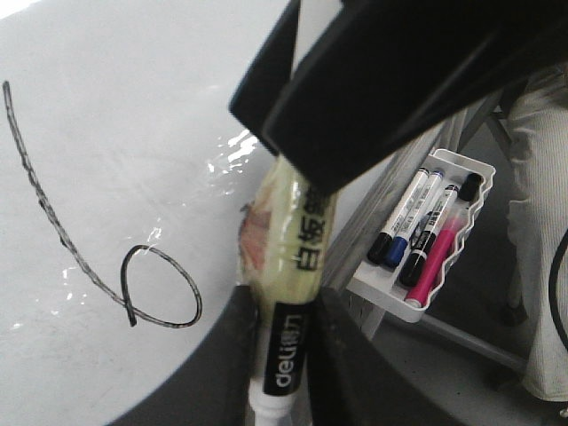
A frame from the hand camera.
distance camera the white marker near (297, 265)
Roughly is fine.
I'd say 10 centimetres.
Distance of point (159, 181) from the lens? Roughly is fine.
Its depth is about 20 centimetres.
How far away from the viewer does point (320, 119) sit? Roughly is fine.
9 centimetres.
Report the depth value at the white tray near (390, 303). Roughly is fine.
Somewhere near 41 centimetres.
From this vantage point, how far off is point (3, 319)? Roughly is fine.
Roughly 15 centimetres from the viewpoint.
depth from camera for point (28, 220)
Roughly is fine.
Depth: 16 centimetres.
